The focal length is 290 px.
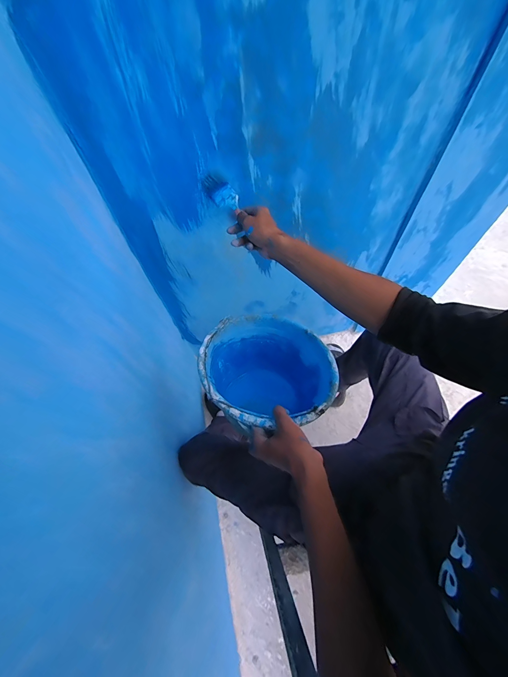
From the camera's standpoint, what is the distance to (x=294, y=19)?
41.6 cm

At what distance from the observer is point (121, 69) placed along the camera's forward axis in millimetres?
427

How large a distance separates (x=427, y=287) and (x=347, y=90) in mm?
802

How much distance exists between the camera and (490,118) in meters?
0.580

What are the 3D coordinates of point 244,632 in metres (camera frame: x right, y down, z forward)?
(-0.030, 0.924, 0.923)

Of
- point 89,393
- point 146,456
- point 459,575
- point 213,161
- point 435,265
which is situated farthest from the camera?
point 435,265

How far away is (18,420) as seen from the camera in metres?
0.249

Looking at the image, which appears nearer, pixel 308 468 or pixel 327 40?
pixel 308 468

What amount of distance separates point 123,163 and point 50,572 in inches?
23.38

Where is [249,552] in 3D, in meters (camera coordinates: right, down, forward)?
(-0.015, 0.742, 1.019)

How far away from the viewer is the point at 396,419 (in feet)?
2.023

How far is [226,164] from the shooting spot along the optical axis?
1.861ft

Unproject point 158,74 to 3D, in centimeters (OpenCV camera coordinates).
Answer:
(-14.3, -39.3, 43.8)

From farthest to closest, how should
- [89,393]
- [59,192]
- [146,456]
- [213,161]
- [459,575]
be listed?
[213,161] → [146,456] → [59,192] → [89,393] → [459,575]

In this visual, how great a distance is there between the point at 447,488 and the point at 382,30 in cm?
62.6

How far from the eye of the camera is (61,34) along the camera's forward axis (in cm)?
38.7

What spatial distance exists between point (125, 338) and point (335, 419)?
923 millimetres

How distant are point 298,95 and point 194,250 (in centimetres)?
38.7

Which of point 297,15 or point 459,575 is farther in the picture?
point 297,15

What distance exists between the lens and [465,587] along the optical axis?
0.644ft

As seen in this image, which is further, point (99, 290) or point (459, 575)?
point (99, 290)

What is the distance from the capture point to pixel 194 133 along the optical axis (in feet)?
1.687

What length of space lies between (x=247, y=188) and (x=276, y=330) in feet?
0.998
